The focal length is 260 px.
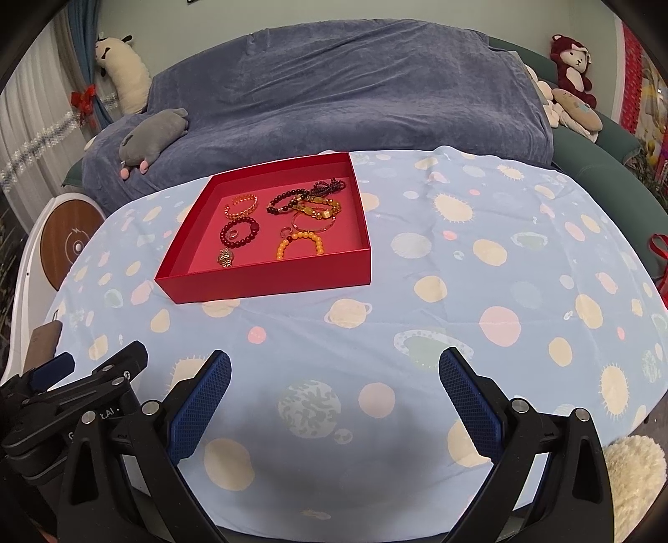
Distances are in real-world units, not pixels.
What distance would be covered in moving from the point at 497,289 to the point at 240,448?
11.62 inches

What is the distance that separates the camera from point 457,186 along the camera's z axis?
1.241 feet

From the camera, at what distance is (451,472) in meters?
0.143

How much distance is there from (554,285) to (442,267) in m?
0.156

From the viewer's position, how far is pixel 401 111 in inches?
32.59

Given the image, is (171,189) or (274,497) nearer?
(274,497)

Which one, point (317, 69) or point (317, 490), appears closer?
point (317, 490)

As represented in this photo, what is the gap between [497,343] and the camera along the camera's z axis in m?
0.205

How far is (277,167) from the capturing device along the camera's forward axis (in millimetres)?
394

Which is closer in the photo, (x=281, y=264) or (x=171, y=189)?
(x=281, y=264)

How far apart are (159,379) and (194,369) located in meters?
0.049

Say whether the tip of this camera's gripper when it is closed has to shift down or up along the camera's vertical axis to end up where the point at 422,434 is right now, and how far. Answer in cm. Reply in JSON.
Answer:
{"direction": "down", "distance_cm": 8.2}

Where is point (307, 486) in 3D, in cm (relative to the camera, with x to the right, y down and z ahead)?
(-2.1, 15.5, 15.0)

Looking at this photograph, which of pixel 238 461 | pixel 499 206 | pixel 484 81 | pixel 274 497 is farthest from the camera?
pixel 484 81

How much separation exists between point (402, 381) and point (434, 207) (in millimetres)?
247

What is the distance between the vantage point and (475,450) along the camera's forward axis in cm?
14.9

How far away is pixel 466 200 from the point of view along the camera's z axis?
35.0 centimetres

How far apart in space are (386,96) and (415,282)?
42.67 inches

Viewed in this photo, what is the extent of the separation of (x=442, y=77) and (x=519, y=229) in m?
1.115

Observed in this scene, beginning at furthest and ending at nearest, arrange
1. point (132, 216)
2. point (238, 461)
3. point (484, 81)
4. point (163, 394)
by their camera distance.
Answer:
point (484, 81) > point (132, 216) > point (163, 394) > point (238, 461)

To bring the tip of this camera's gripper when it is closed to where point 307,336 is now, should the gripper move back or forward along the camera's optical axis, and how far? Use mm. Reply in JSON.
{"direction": "forward", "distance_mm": 107}

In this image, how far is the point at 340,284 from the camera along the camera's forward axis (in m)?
0.263

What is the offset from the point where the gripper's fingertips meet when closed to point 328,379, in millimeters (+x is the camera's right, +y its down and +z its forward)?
(-7, 46, 78)

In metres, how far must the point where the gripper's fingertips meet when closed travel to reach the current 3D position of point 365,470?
0.110

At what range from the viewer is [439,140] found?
807mm

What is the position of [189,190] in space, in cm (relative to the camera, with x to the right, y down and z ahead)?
(-32.7, -20.3, 48.8)

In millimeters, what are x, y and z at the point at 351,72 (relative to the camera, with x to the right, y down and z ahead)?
(77, -986, 930)
